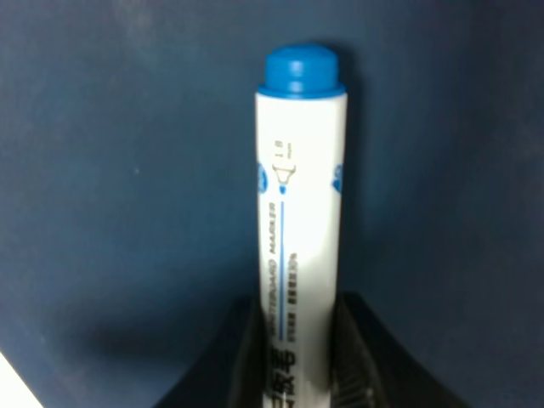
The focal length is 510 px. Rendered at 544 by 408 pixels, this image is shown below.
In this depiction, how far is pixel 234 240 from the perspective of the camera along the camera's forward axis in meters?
0.13

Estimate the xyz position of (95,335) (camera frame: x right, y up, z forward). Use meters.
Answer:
(-0.047, -0.033, 0.135)

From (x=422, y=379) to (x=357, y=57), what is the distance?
6.7cm

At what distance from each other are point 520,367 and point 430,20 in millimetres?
104

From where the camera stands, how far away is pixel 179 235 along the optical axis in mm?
126

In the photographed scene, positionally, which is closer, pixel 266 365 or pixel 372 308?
pixel 266 365

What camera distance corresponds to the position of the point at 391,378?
0.08 m

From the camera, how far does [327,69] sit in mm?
90

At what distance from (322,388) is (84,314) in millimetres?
75

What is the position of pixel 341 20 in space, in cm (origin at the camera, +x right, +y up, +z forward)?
(1.3, 3.9, 10.8)

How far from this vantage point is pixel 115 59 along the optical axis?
108 mm

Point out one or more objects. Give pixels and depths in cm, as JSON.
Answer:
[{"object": "pen", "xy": [298, 212], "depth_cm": 9.5}]

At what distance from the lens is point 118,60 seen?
108 mm

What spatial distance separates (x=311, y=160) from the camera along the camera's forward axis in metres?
0.09

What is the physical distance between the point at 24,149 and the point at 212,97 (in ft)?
0.14

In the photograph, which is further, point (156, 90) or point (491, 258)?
point (491, 258)

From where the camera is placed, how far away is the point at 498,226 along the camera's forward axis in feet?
0.43

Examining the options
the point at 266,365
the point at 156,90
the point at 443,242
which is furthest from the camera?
the point at 443,242
